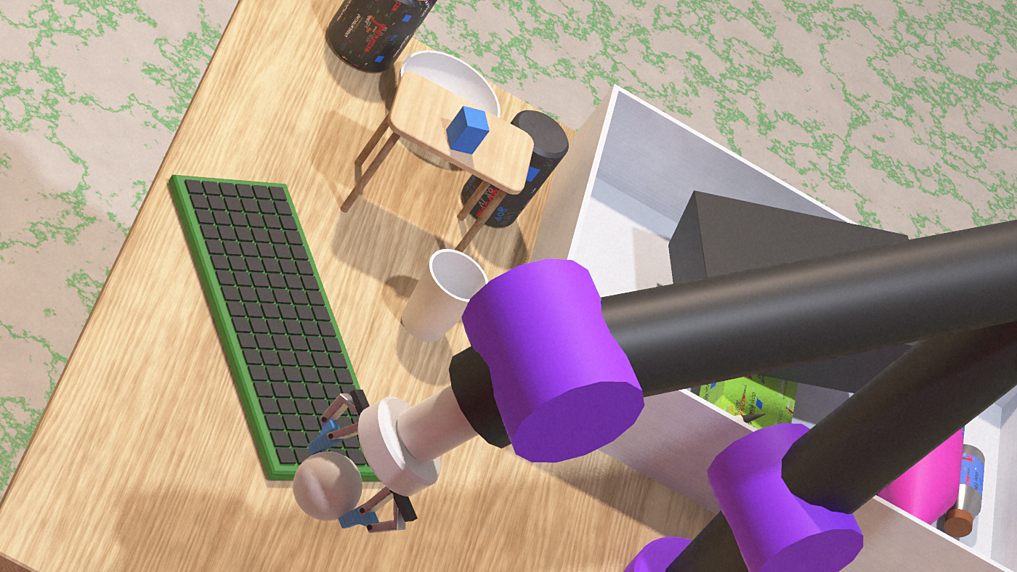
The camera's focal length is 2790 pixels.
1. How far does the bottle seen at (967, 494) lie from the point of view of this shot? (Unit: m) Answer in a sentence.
The depth is 3.00 m.
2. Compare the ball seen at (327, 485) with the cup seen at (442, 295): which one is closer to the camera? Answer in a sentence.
It's the ball.
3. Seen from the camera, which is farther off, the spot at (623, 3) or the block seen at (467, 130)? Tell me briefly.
Probably the spot at (623, 3).
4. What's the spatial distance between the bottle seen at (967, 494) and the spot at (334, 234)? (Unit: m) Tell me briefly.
About 0.74 m, straight-line.
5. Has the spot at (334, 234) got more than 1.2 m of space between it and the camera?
Yes
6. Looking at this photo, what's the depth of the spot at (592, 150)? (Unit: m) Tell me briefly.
Somewhere near 2.95 m.
